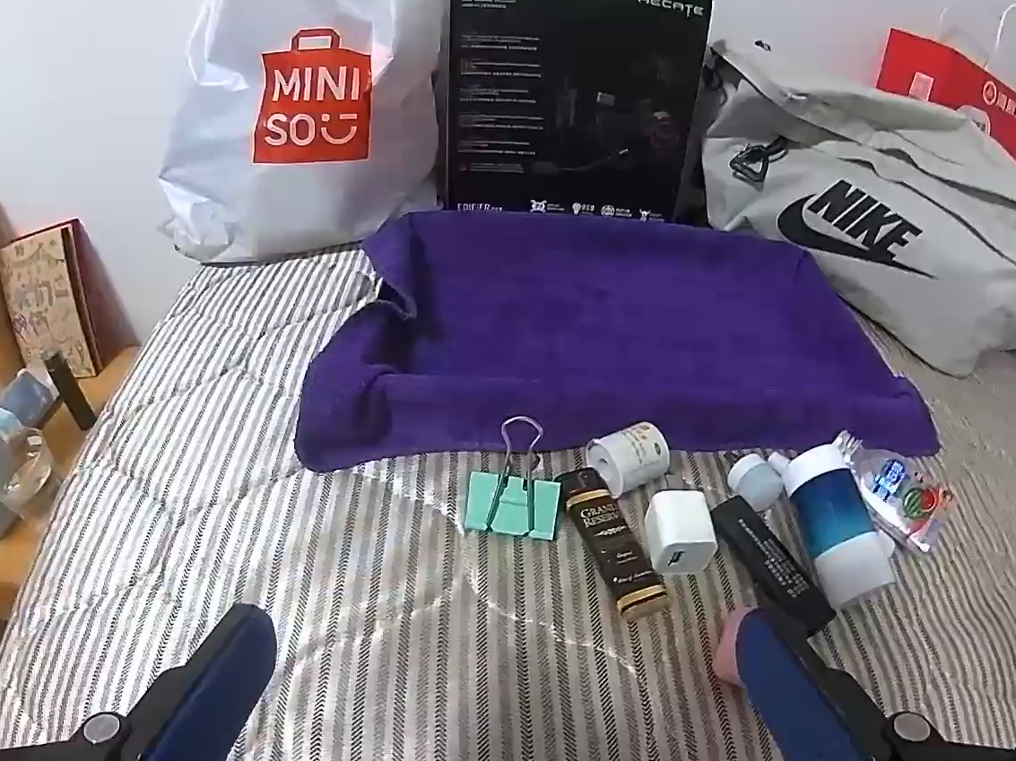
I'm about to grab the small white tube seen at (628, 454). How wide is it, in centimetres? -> 3.7 cm
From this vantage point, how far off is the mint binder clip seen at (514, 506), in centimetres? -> 24.9 cm
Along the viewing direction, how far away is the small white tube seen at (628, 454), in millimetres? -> 253 mm
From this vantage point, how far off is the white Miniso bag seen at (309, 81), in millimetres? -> 300 mm
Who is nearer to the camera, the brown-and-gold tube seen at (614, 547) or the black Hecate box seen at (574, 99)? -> the brown-and-gold tube
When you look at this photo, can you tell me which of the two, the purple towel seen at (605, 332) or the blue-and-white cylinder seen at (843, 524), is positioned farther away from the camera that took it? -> the purple towel
